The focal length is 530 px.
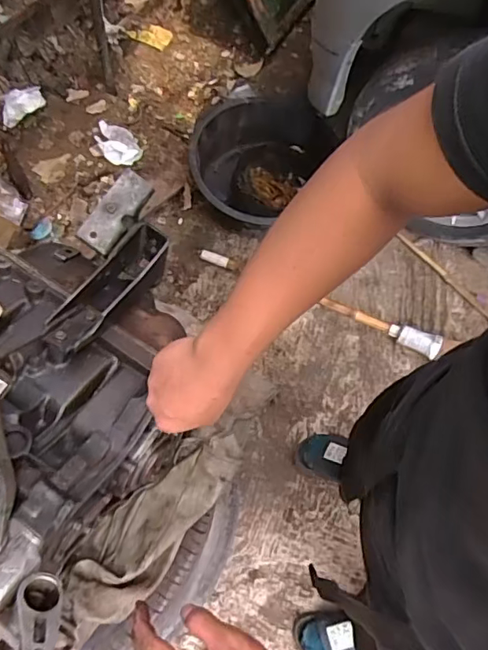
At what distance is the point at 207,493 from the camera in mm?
700

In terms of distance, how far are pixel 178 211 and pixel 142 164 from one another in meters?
0.22

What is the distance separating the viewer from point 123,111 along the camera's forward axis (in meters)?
1.65

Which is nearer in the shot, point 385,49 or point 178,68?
point 385,49

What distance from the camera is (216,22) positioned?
1.76 meters

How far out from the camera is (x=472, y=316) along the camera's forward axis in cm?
144.3

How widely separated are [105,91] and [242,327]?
1459mm

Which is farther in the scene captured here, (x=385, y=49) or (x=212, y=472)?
(x=385, y=49)

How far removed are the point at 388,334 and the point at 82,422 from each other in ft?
3.33

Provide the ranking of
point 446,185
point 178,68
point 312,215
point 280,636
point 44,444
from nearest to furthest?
1. point 446,185
2. point 312,215
3. point 44,444
4. point 280,636
5. point 178,68

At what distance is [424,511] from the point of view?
336mm

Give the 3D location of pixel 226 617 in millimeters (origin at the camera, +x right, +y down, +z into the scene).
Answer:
(-38, 623, 1162)

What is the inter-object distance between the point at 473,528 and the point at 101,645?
0.59 m

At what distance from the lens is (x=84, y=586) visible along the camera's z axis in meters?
0.66

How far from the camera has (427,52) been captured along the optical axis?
45.63 inches

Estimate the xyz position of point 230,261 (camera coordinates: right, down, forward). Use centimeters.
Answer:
(-3.9, -18.1, 148.4)

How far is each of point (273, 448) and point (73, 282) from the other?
0.77m

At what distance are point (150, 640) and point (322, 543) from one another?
852 mm

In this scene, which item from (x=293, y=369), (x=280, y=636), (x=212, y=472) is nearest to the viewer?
(x=212, y=472)

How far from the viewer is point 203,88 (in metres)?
1.71

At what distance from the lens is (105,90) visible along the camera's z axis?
1615 millimetres

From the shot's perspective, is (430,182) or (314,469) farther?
(314,469)

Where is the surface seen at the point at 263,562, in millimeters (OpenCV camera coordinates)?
(43, 528, 1209)
